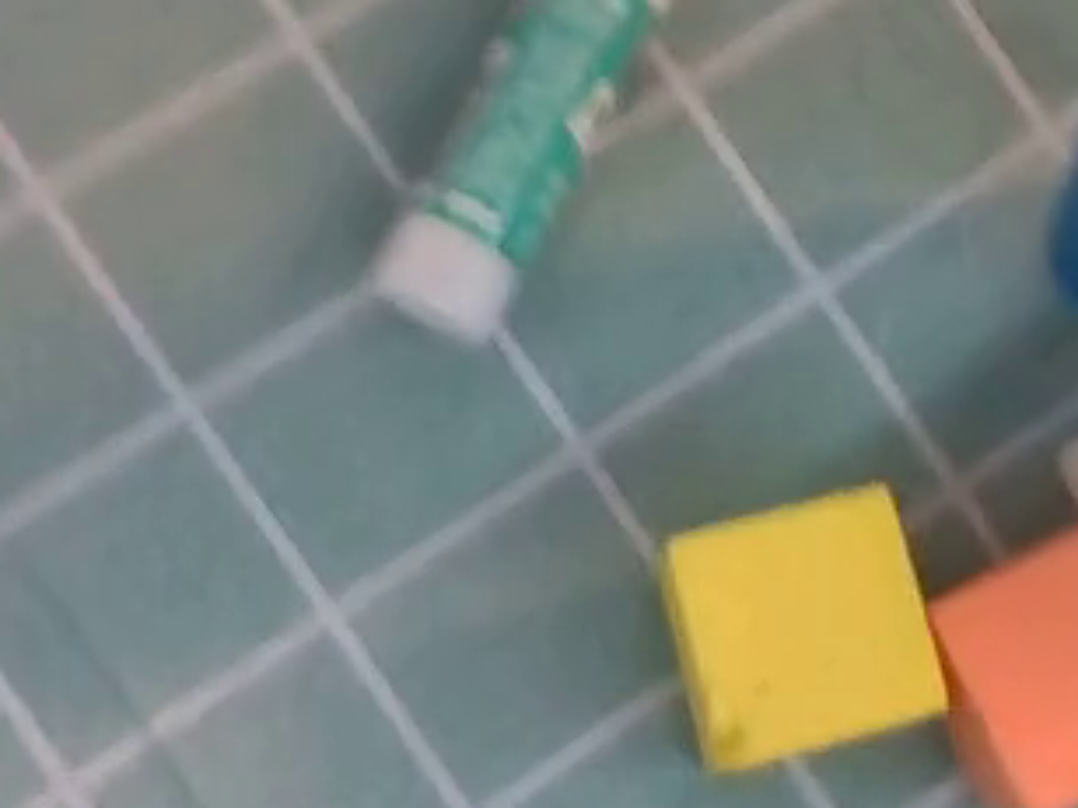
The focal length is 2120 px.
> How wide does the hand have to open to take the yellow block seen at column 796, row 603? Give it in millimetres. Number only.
37
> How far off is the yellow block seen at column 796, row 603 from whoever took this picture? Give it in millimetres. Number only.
315
